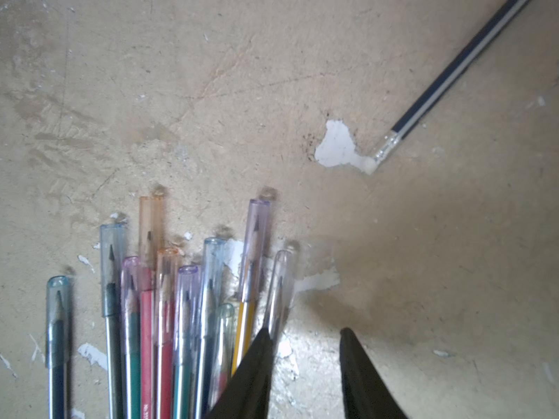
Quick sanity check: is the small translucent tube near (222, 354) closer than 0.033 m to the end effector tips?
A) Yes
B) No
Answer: B
